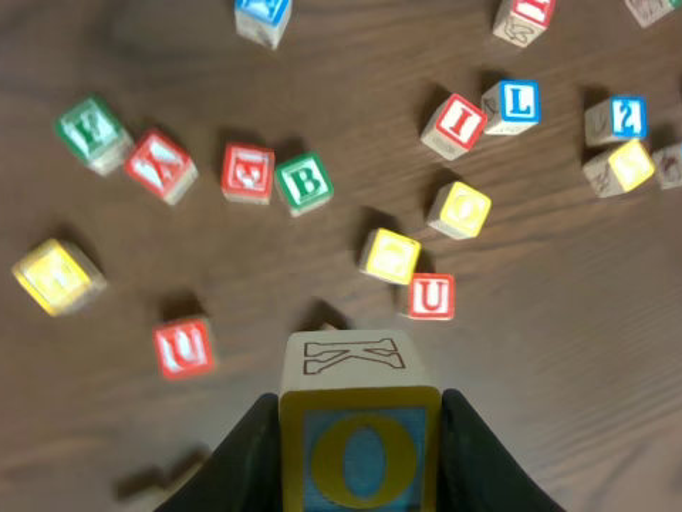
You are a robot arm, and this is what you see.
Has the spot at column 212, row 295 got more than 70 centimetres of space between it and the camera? nope
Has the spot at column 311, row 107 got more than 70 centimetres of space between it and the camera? nope
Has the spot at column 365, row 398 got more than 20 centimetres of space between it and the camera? nope
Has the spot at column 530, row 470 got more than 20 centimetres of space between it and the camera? yep
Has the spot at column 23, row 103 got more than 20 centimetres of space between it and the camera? yep
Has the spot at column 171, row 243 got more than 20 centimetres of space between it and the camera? yep
